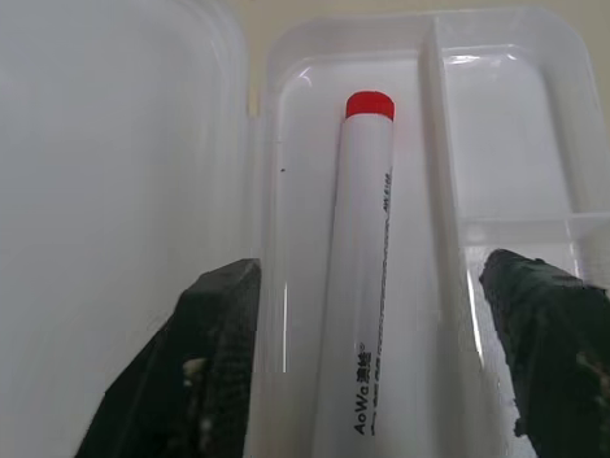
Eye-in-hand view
Prompt: From this vantage point, how far off is pixel (441, 261)? Measure in inches.
Response: 5.3 inches.

Prompt: Estimate how far from the lens pixel (406, 396) is. Measure in inches.
Response: 4.9 inches.

Prompt: How far is the red marker at (358, 306) from me, looking through this camera? Measure in inches.
Response: 5.0 inches.

